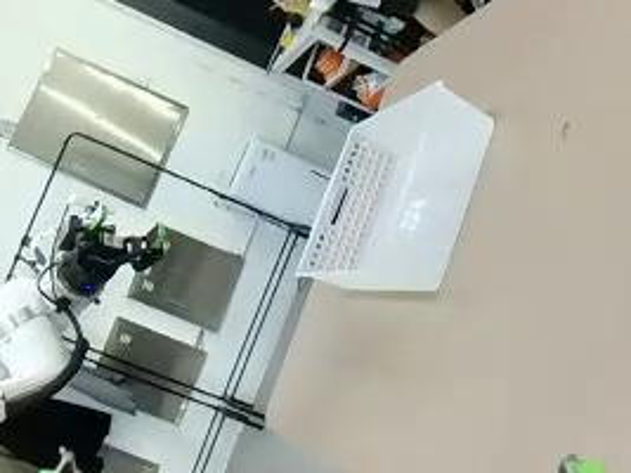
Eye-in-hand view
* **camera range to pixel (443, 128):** 868 mm
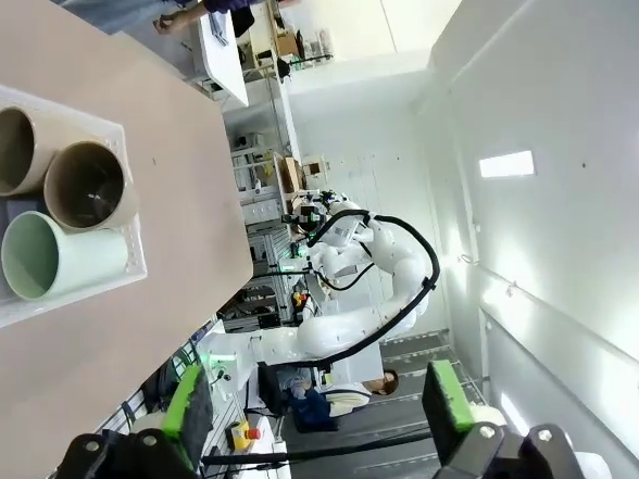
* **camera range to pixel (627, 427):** 1716 mm
